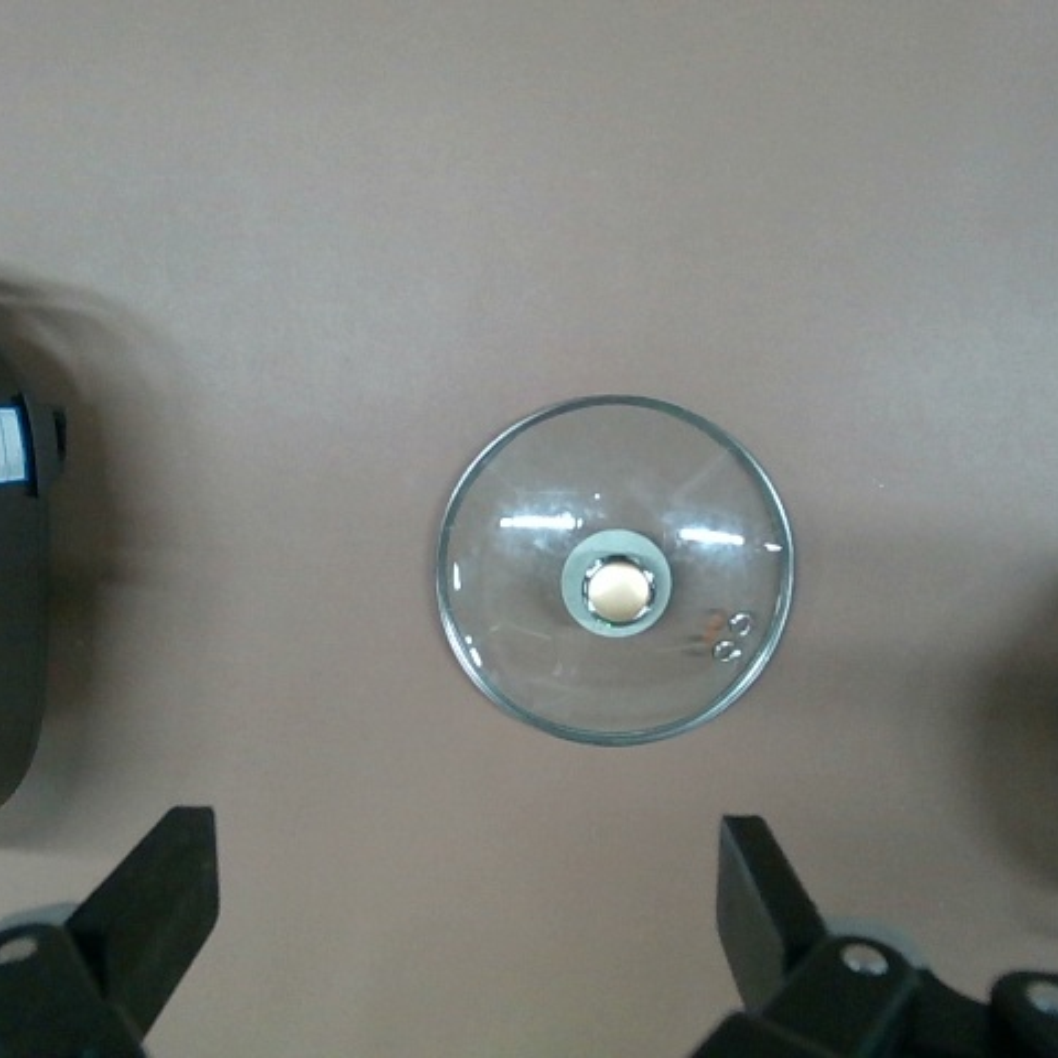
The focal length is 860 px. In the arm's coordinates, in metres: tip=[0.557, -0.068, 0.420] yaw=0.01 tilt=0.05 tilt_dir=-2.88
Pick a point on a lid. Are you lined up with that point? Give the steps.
Lid: at (616, 563)
Going straight down, the gripper lands at: (540, 566)
Offset right in the picture ≈ 0.048 m
Offset up in the picture ≈ 0.010 m
Picture right, in the arm's axes = (cos(yaw), sin(yaw)) = (cos(0.01), sin(0.01)) = (1.000, 0.010)
Picture up, in the arm's axes = (-sin(yaw), cos(yaw)) = (-0.010, 1.000)
Move = offset right × picture right + offset up × picture up = 0.048 × (1.000, 0.010) + 0.010 × (-0.010, 1.000) = (0.048, 0.010) m
New position = tip + move = (0.557, -0.068) + (0.048, 0.010) = (0.605, -0.058) m
Length of the move = √(0.048² + 0.010²) = 0.049 m
Lined up (within 0.02 m)? 0.049 ≥ 0.02, so no
